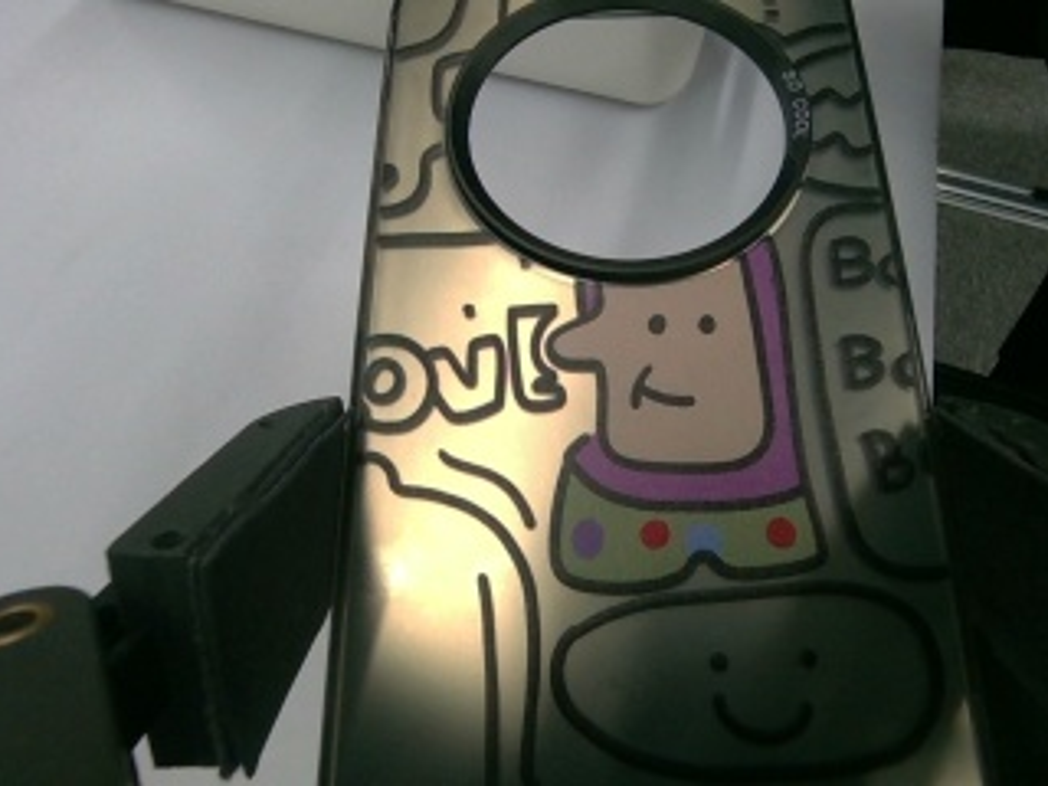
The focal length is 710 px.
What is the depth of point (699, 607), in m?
0.08
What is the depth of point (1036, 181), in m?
1.07
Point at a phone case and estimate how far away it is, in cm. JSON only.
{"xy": [643, 607], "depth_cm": 7.9}
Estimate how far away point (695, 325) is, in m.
0.09
